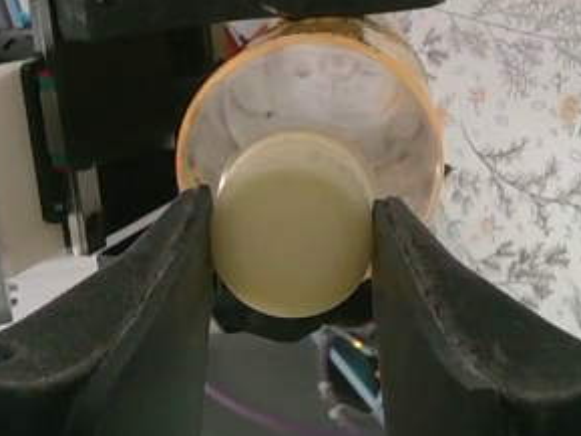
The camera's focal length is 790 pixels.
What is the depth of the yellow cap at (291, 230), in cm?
14.6
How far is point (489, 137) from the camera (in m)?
0.531
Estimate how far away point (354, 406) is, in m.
0.606
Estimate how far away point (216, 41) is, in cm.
28.5
